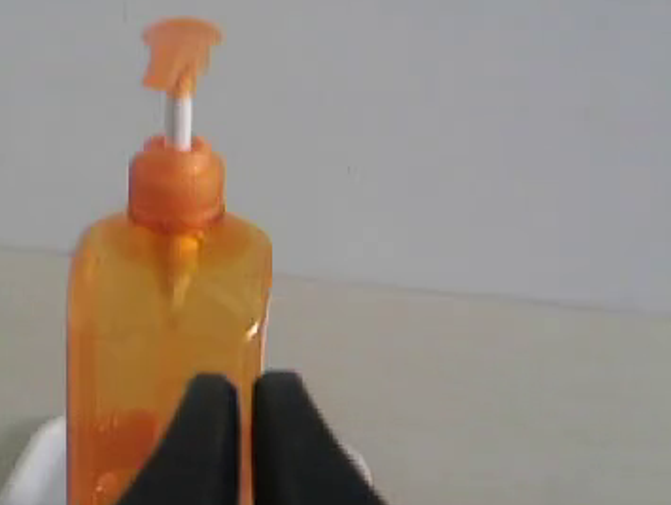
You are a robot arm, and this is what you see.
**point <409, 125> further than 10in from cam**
Yes.

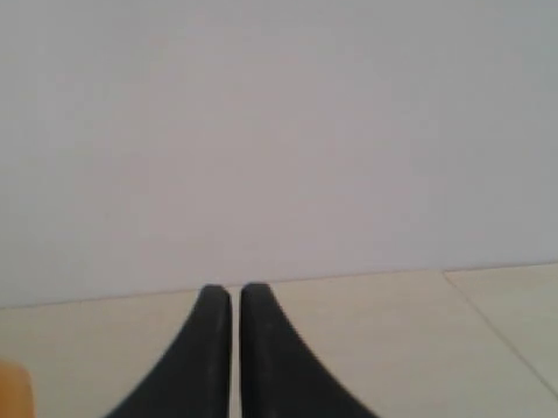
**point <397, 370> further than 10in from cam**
Yes.

